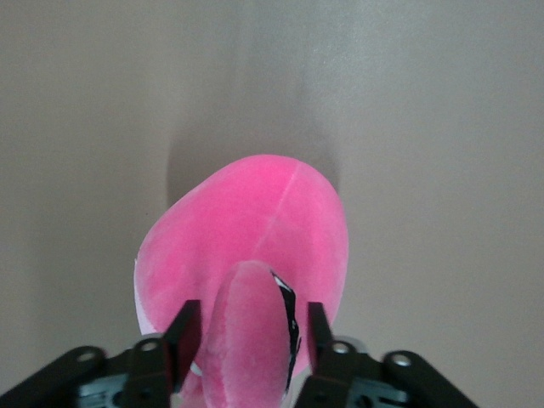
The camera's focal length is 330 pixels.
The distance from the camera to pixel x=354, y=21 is 24.0 cm.
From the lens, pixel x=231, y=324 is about 11.5 cm away.
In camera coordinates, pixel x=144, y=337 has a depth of 12.5 cm.
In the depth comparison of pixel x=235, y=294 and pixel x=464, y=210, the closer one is pixel x=235, y=294.
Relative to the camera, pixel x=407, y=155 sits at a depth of 26.1 cm.
